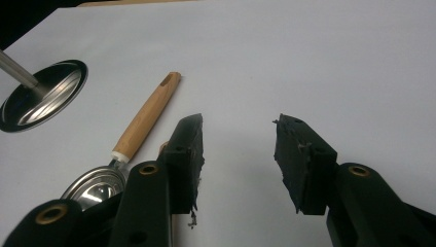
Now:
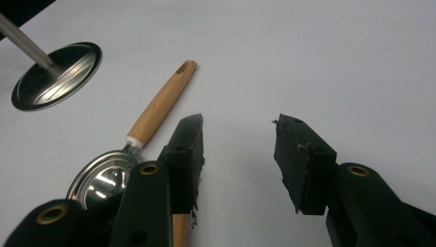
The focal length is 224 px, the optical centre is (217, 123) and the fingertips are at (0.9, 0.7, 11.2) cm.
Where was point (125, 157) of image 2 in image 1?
[112, 173]
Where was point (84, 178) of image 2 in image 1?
[71, 196]
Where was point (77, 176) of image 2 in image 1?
[64, 194]
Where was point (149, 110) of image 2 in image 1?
[134, 124]
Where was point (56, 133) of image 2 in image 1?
[41, 152]
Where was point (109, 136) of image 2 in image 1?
[95, 152]
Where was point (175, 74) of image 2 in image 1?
[159, 86]
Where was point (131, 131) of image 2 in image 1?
[116, 146]
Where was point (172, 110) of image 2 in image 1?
[158, 122]
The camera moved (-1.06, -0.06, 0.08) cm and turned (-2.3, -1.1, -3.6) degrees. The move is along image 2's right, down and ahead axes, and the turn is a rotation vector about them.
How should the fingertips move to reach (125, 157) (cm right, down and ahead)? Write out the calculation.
In image 1: (112, 173)
Lens distortion: small, but the point shifts too little to triangulate reliably
Estimated depth ≈ 20.9 cm
Right of the camera = (x - centre x) * depth / focal length = (125 - 217) * 20.9 / 224 = -8.6 cm
Down from the camera = (y - centre y) * depth / focal length = (157 - 123) * 20.9 / 224 = 3.2 cm
Offset = (right, down, depth) - fingertips = (-8.6, 3.2, 20.9) - (0.9, 0.7, 11.2) = (-9.5, 2.5, 9.7) cm
Is that point where the fingertips would close? no
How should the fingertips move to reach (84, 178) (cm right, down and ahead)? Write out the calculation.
In image 1: (71, 196)
Lens distortion: small
With the camera's turn undone = (71, 196) rotated by (2.3, 1.1, 3.6) degrees = (75, 176)
Parallax in x = 75 - 84 = -9 px, too small to triangulate
Estimated depth ≈ 20.9 cm
Right of the camera = (x - centre x) * depth / focal length = (84 - 217) * 20.9 / 224 = -12.4 cm
Down from the camera = (y - centre y) * depth / focal length = (178 - 123) * 20.9 / 224 = 5.1 cm
Offset = (right, down, depth) - fingertips = (-12.4, 5.1, 20.9) - (0.9, 0.7, 11.2) = (-13.3, 4.4, 9.7) cm
Is that point where the fingertips would close? no
